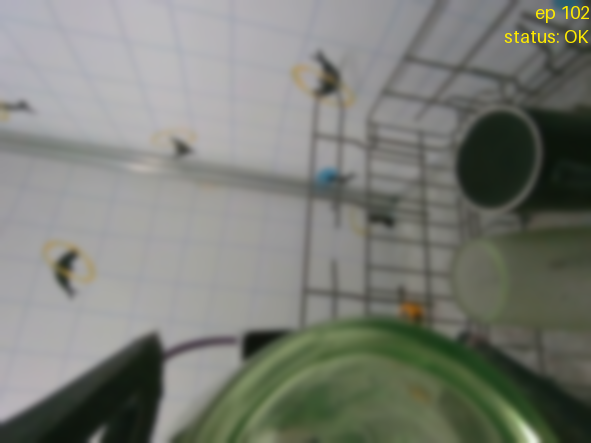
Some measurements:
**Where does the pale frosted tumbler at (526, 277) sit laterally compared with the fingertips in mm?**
140 mm right.

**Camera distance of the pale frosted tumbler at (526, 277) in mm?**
Approximately 225 mm.

